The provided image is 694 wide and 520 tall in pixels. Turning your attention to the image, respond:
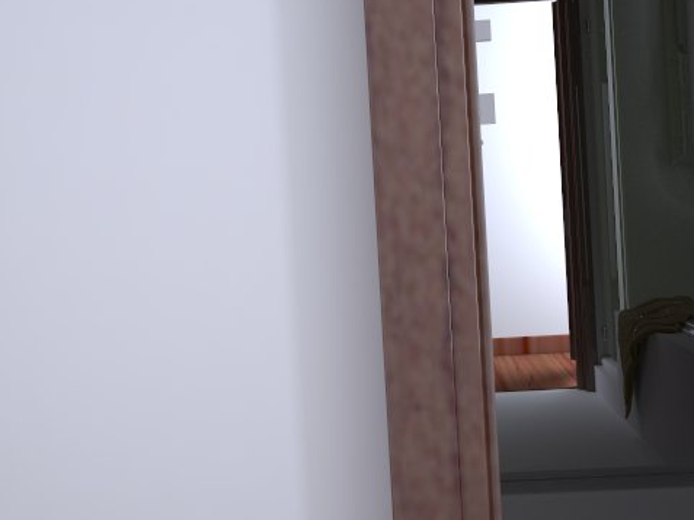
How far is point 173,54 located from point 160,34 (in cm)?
2

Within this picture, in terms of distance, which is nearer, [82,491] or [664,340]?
[82,491]

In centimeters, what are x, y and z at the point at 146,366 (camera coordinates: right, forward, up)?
(-18, 113, -9)

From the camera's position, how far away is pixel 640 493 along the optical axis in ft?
11.7

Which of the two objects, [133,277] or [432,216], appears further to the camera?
[133,277]

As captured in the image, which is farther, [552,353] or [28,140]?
[552,353]

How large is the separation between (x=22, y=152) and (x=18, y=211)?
52mm

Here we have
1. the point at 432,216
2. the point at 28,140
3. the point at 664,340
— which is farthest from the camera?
the point at 664,340

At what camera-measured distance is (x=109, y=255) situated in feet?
3.70

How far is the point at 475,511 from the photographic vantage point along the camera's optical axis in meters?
1.07

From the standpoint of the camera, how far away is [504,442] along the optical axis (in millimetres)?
3748

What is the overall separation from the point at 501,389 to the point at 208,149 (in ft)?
8.93

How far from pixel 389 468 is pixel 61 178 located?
15.0 inches

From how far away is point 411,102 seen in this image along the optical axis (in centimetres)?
106

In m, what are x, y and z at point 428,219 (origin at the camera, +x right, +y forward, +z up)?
(0.07, 1.06, 0.03)

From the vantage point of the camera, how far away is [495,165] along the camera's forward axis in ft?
12.2

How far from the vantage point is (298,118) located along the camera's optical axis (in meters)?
1.12

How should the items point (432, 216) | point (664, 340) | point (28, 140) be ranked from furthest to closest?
point (664, 340), point (28, 140), point (432, 216)

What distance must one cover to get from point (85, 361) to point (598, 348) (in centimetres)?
276

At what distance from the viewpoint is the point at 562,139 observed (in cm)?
370

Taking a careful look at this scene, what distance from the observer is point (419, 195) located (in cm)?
106

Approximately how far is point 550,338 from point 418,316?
2722 mm

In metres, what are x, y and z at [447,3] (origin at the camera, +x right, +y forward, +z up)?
(0.08, 1.06, 0.21)
